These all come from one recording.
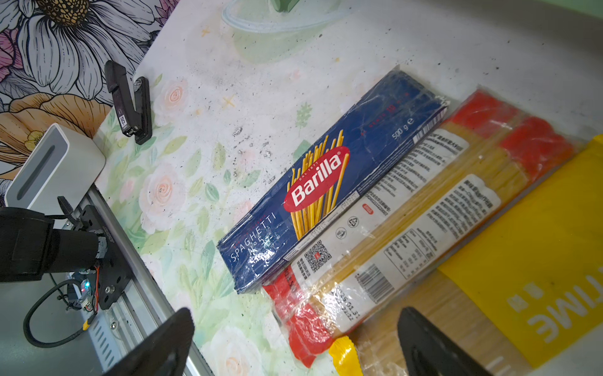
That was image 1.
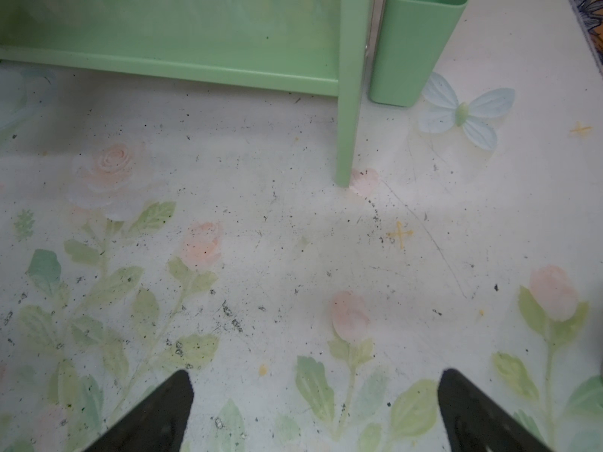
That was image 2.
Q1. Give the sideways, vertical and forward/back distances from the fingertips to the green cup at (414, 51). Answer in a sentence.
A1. For the jaws to reach the green cup at (414, 51), they need to travel 91 millimeters right, 125 millimeters up and 205 millimeters forward.

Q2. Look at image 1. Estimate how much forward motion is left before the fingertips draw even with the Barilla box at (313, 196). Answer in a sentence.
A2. Along where the gripper points, the separation between its tips and the Barilla box at (313, 196) is 125 millimeters.

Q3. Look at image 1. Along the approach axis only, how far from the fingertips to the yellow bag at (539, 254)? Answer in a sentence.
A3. Along the tool axis, the yellow bag at (539, 254) sits beyond the tool tip by 53 millimeters.

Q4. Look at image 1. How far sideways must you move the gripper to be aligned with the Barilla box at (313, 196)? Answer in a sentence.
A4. I need to move sideways to line up with the Barilla box at (313, 196), and the move is 19 millimeters right.

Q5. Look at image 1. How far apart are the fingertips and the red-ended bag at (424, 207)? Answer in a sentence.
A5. The gap between the jaw tips and the red-ended bag at (424, 207) is about 146 millimeters.

